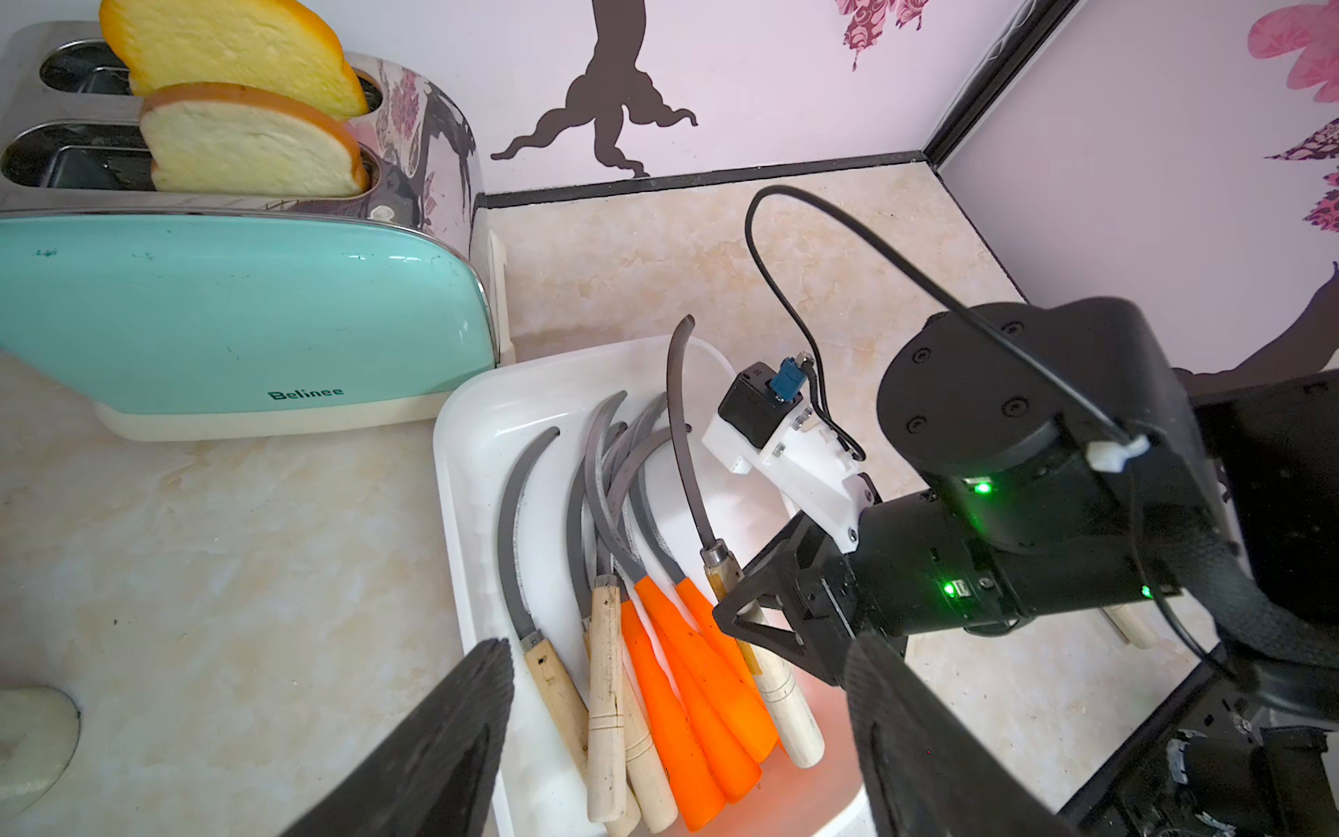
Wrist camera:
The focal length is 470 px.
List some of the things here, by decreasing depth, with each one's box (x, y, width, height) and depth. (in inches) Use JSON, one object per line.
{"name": "white plastic tray", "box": [434, 338, 427, 499], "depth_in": 15.0}
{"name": "bread slice", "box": [99, 0, 269, 119], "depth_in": 9.9}
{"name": "turquoise toaster", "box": [0, 22, 510, 418], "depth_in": 9.7}
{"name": "bread slice", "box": [140, 82, 229, 115], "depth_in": 9.0}

